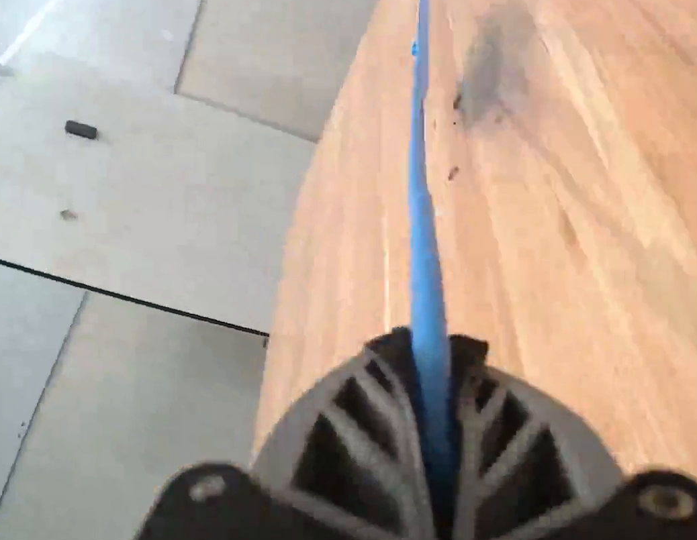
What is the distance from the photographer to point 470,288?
16.35 inches

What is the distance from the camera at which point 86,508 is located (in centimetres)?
211.8

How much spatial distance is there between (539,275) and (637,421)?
0.112 meters

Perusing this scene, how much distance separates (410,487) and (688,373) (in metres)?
0.172

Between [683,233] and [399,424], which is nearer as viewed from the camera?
[399,424]

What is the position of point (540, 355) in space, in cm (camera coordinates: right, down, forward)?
(9.2, 4.3, 31.7)

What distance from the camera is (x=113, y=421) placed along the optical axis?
7.683 ft

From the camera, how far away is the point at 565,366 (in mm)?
293

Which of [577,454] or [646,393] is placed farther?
[646,393]

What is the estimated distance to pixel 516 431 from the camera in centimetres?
10.1

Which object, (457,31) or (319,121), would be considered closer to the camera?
(457,31)

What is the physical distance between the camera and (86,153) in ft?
8.828

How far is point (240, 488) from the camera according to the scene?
84mm

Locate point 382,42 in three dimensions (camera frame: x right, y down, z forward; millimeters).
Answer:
(45, -347, 970)

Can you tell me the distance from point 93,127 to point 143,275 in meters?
0.804

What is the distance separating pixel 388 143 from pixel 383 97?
13.6 centimetres

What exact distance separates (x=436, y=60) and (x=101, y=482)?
1.994 metres

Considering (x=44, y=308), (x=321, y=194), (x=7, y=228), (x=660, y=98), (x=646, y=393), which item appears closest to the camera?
(x=646, y=393)

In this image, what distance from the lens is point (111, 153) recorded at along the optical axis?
9.011 feet

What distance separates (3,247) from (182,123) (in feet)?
3.475

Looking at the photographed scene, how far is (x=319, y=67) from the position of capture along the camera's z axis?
10.645 ft

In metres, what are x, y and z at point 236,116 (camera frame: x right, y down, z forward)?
(-0.569, -0.751, 3.222)

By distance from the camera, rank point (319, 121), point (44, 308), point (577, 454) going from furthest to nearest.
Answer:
point (319, 121)
point (44, 308)
point (577, 454)
